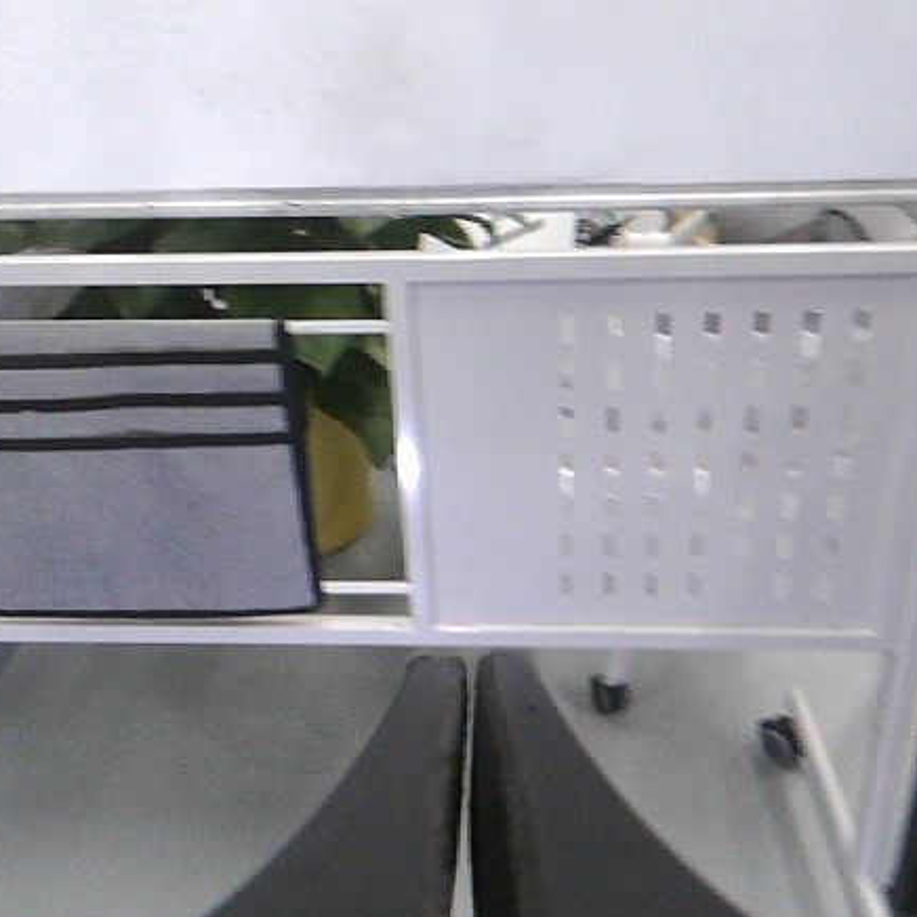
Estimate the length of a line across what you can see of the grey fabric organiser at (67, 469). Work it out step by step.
Physical span ~ 26.7 cm
Endpoints: (66, 322), (68, 614)
Span in the image = sqrt((68 - 66)**2 + (614 - 322)**2) = 292 px
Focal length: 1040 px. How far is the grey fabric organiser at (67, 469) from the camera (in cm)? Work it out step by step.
Distance = focal length * physical span / span in the image = 1040 * 26.7 / 292 = 95.1 cm
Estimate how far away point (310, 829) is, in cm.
7.7
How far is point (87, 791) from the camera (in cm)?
127.0
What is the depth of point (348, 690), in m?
1.41
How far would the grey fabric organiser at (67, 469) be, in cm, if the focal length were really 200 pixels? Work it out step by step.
Distance = focal length * physical span / span in the image = 200 * 26.7 / 292 = 18.3 cm
